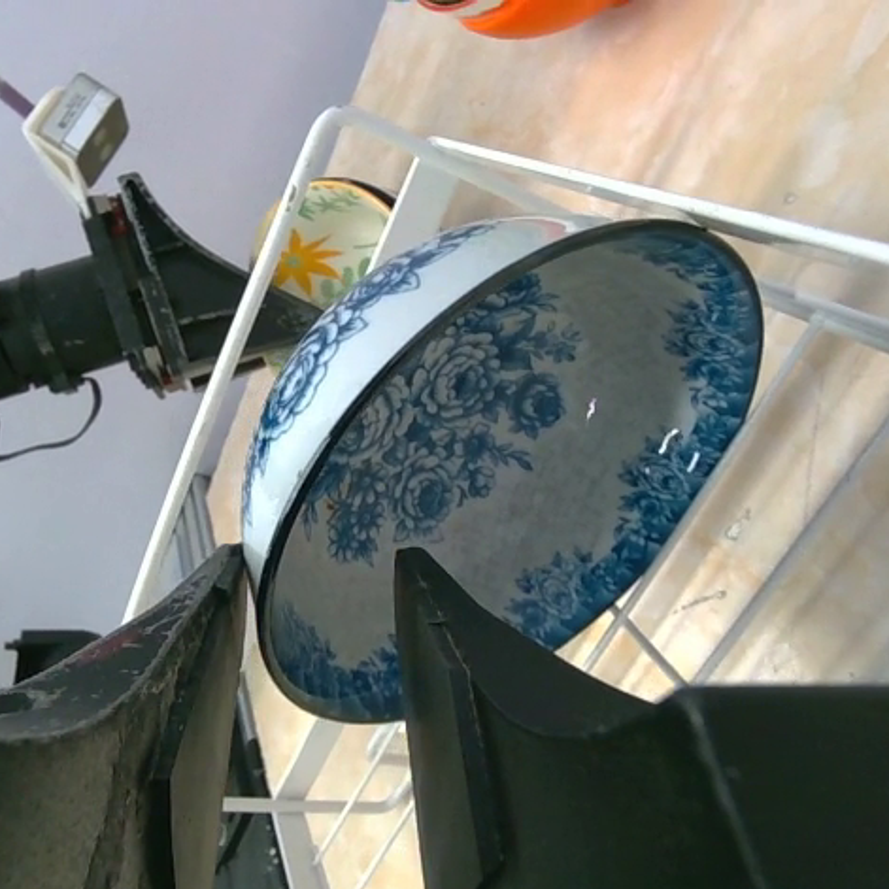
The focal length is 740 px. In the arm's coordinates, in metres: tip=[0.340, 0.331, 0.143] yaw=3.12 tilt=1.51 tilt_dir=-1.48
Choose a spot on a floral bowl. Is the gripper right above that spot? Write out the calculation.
Floral bowl: at (523, 423)
Going straight down, the gripper lands at: (739, 654)
Gap right in the image ≈ 0.010 m (as if seen from straight overhead; perspective puts the point's pixel left of the landing spot)
Gap up in the image ≈ 0.045 m
Image right, in the arm's axes = (cos(yaw), sin(yaw)) = (cos(3.12), sin(3.12)) = (-1.000, 0.022)
Image up, in the arm's axes = (-sin(yaw), cos(yaw)) = (-0.022, -1.000)
Move = gap right · image right + gap up · image up = 0.010 · (-1.000, 0.022) + 0.045 · (-0.022, -1.000) = (-0.011, -0.045) m
Goal = tip + move = (0.340, 0.331) + (-0.011, -0.045) = (0.329, 0.286) m
Length of the move = √((-0.011)² + (-0.045)²) = 0.046 m
Lined up (within 0.02 m)? 0.046 ≥ 0.02, so no
